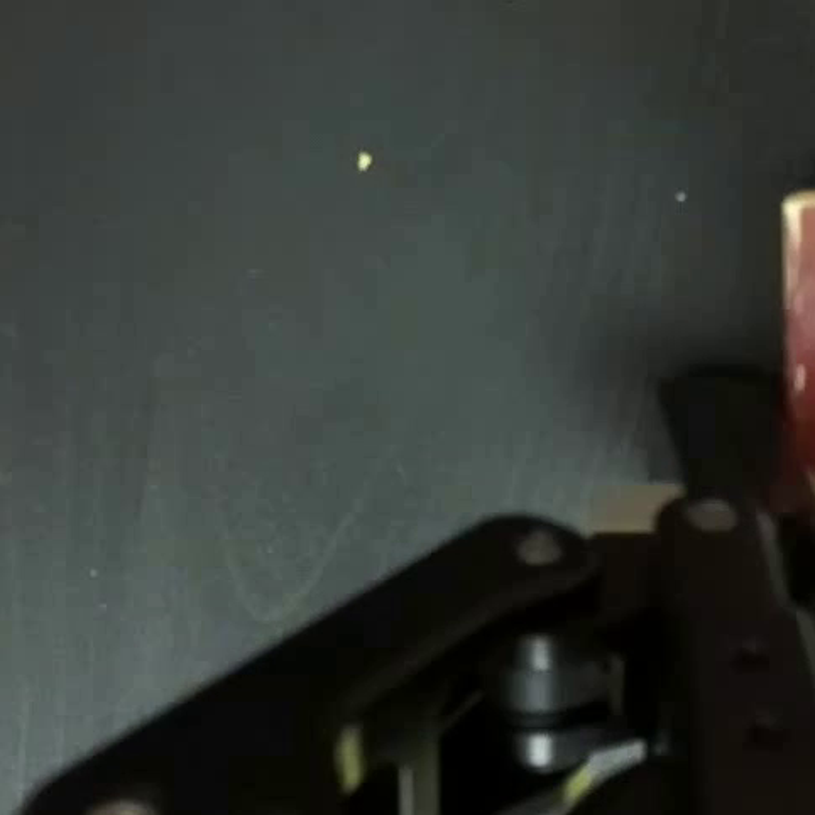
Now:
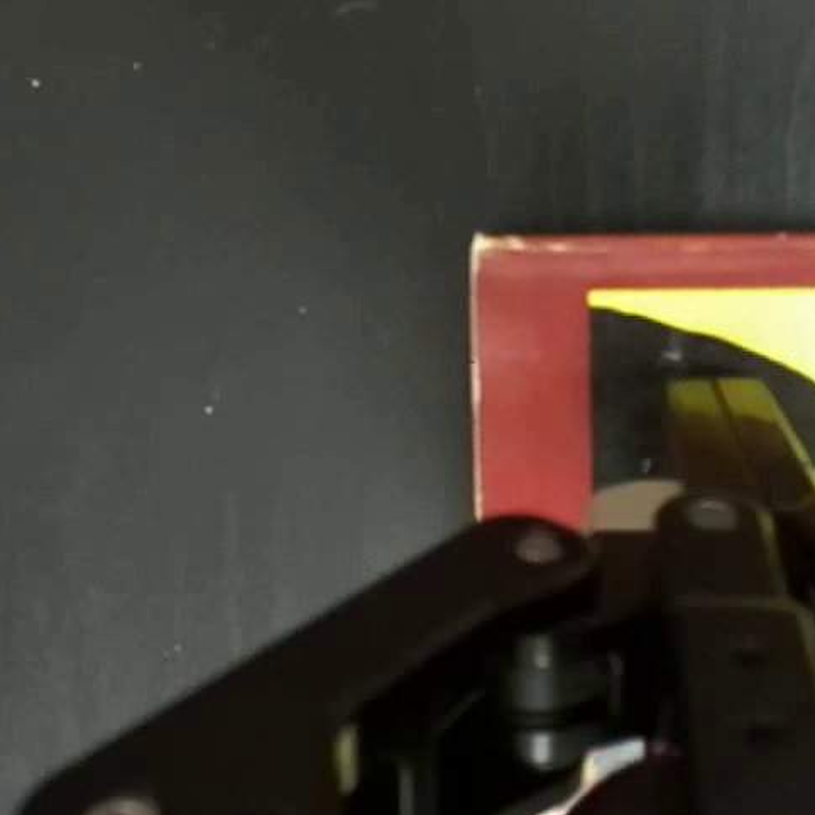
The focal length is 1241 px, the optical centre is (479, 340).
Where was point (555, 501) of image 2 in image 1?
out of view
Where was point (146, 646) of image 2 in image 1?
hidden
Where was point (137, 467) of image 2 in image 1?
hidden
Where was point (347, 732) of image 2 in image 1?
on the gripper
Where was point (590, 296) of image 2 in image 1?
moved
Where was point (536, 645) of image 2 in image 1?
on the gripper
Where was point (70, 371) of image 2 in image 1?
hidden
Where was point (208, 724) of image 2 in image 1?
on the gripper
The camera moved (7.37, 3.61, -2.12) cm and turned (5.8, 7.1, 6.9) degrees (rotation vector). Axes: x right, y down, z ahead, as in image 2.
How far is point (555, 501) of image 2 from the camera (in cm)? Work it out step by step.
Match in image 1: out of view, so can't triangulate
Estimated depth ≈ 18.4 cm
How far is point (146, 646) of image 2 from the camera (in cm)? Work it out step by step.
Match in image 1: hidden, so can't triangulate
Estimated depth ≈ 20.3 cm
